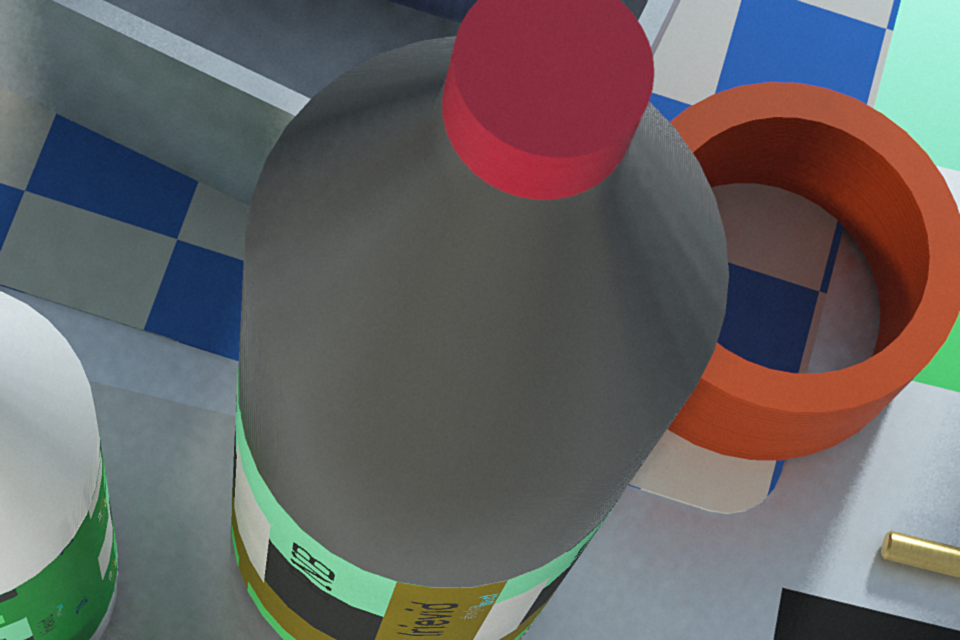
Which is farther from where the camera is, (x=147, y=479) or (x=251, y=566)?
(x=147, y=479)

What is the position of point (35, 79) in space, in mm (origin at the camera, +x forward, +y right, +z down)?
(633, -127, -69)

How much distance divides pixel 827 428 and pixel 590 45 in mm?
305

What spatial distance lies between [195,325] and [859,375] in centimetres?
18.7

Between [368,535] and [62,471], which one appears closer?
[368,535]

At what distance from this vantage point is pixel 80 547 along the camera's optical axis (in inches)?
19.77

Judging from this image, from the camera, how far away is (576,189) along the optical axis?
0.334 meters

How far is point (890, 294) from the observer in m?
0.649

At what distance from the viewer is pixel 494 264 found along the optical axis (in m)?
0.350

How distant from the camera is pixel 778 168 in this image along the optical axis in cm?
65.6

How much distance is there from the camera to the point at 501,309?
0.356 meters

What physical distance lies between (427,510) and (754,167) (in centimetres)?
28.2

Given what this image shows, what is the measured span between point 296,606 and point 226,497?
10.1 cm

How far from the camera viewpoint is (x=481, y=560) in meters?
0.435

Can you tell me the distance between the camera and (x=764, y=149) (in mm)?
644

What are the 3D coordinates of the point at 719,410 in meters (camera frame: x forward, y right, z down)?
(0.607, 0.066, 0.025)

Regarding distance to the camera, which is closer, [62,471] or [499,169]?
[499,169]
